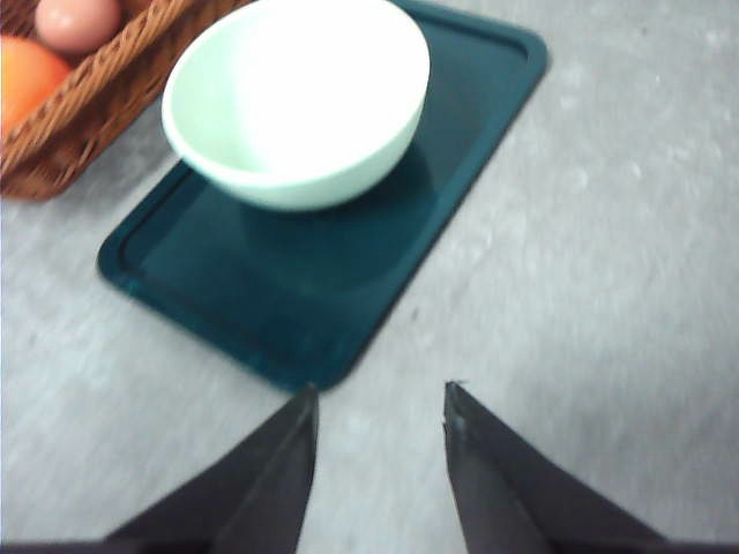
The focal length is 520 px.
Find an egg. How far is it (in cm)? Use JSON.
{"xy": [73, 28], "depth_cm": 34.0}
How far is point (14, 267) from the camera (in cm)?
30.6
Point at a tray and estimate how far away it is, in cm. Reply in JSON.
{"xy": [289, 291], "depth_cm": 27.0}
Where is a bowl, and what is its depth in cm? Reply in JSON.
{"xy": [293, 100], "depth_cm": 31.3}
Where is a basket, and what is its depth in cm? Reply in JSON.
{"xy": [117, 81], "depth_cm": 31.0}
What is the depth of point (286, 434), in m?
0.098
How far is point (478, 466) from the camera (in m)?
0.091
